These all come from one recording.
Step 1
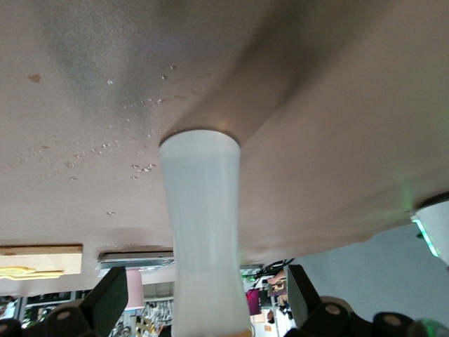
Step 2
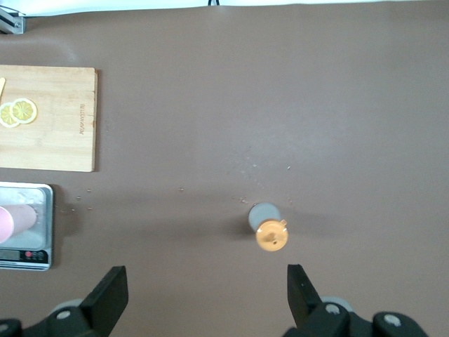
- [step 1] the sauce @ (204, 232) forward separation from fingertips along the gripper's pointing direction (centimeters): 5.0
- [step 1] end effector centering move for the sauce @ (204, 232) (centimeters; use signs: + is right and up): (-0.6, 0.5)
